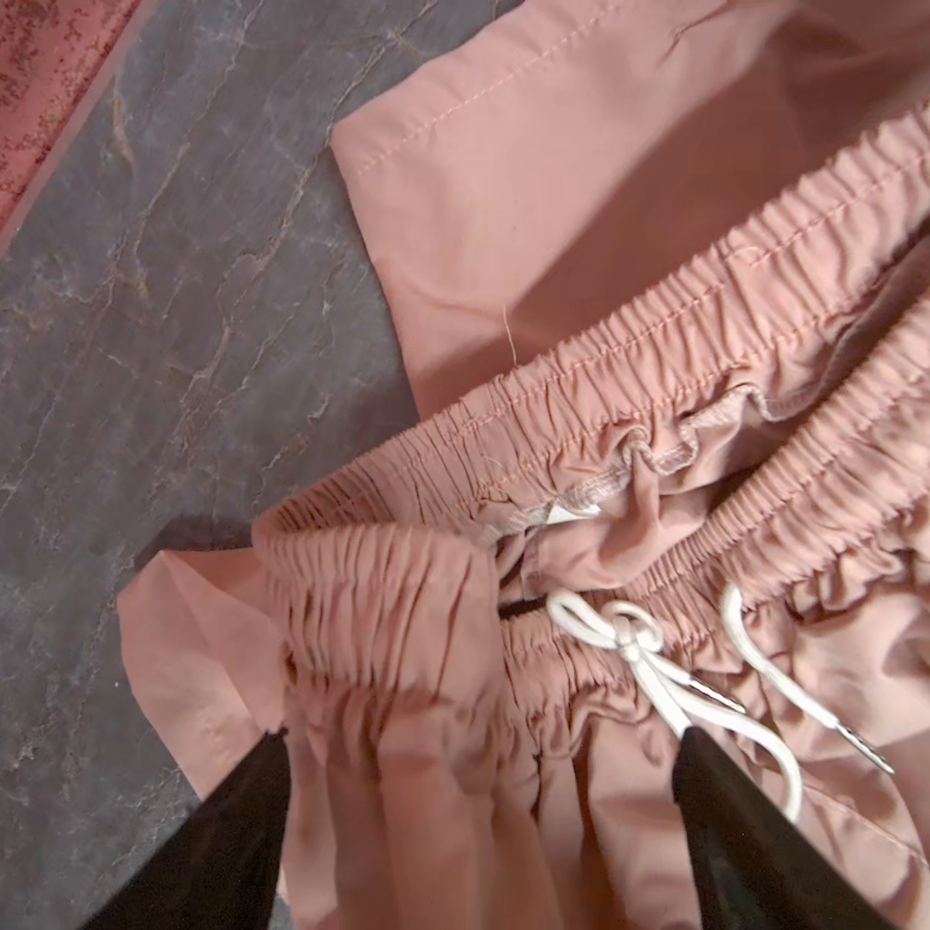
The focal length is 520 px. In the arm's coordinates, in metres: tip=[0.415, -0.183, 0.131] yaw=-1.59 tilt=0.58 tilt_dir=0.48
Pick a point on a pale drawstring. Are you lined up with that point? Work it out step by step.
Pale drawstring: pixel (620, 628)
Going straight down, the gripper lands at: (554, 628)
Error right in the picture ≈ 0.022 m
Error up in the picture ≈ 0.001 m
Picture right, in the arm's axes = (cos(yaw), sin(yaw)) = (cos(-1.59), sin(-1.59)) = (-0.019, -1.000)
Picture up, in the arm's axes = (-sin(yaw), cos(yaw)) = (1.000, -0.019)
Move = error right × picture right + error up × picture up = 0.022 × (-0.019, -1.000) + 0.001 × (1.000, -0.019) = (0.001, -0.022) m
New position = tip + move = (0.415, -0.183) + (0.001, -0.022) = (0.416, -0.205) m
Distance to move = √(0.001² + (-0.022)²) = 0.022 m
Lined up (within 0.02 m)? 0.022 ≥ 0.02, so no
